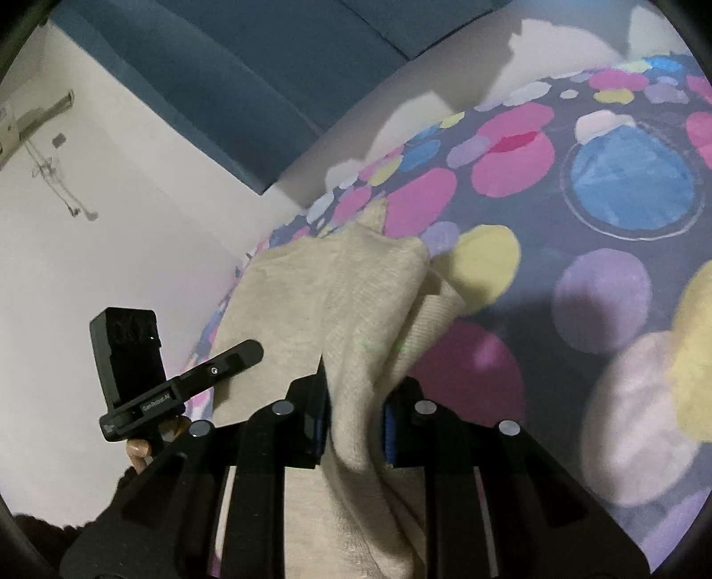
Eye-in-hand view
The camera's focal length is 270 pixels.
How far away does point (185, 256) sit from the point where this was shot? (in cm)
108.1
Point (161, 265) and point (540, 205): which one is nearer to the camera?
point (540, 205)
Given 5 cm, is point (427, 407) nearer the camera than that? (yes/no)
no
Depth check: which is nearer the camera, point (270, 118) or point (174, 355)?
point (270, 118)
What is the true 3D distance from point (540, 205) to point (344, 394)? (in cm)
23.4
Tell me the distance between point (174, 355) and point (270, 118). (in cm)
100.5
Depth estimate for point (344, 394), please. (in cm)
8.9
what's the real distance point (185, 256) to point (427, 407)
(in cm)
129.3
